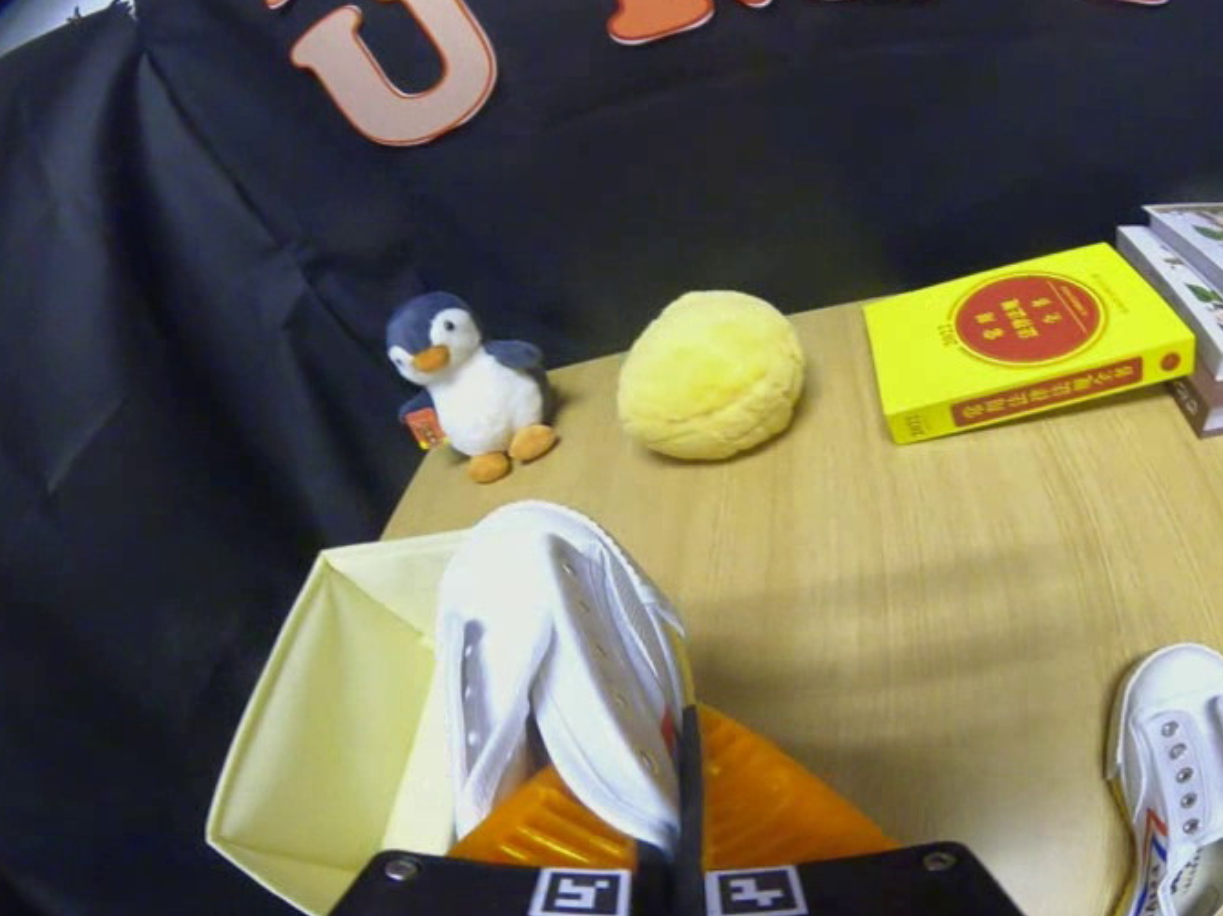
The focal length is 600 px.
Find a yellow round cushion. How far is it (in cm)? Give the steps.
Location: (709, 380)
Edges: (619, 374), (802, 374)
Apparent size = 802 - 619 = 183 px
Actual size ≈ 15.1 cm
Distance = focal length · actual size / apparent size = 600 · 15.1 / 183 = 49.5 cm
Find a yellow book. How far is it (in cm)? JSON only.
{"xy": [1041, 334], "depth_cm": 40.0}
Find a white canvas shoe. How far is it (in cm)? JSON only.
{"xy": [563, 657], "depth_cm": 12.1}
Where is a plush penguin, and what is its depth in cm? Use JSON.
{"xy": [480, 380], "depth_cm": 58.6}
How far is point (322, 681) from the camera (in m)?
0.34
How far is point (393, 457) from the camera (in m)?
0.99
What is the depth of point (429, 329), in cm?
53.9
